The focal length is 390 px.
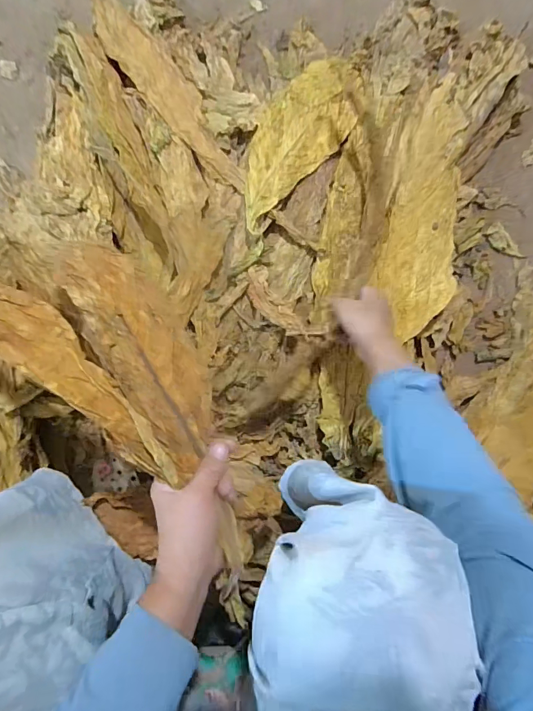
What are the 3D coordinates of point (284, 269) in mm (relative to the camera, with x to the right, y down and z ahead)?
(26, -121, 567)

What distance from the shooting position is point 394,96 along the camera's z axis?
62.1cm

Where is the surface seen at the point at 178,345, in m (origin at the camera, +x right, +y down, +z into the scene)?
(-0.087, -0.009, 0.392)

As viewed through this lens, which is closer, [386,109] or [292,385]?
[292,385]

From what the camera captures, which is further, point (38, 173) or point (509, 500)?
point (38, 173)

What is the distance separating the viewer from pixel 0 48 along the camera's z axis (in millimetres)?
635

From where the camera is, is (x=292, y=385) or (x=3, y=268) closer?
(x=292, y=385)

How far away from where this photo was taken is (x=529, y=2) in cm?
68.5

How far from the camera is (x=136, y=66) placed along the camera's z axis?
1.883 ft

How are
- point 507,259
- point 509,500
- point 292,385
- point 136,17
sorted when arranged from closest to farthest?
1. point 509,500
2. point 292,385
3. point 136,17
4. point 507,259

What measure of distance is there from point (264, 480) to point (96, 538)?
0.746 feet

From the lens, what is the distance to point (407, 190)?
23.88 inches

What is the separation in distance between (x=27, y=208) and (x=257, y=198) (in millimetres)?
311

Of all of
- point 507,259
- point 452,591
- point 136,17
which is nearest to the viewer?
point 452,591

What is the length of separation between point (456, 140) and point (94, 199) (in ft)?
1.756

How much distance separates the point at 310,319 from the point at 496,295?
33.6 cm

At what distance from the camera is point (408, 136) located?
0.615 meters

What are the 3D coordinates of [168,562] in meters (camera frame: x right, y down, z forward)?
(-0.078, 0.166, 0.304)

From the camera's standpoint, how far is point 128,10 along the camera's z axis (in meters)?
0.590

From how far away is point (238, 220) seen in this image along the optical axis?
55.5cm

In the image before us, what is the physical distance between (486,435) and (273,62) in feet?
2.194

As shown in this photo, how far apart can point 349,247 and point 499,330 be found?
30.6cm

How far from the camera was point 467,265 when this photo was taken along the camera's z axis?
66.3cm
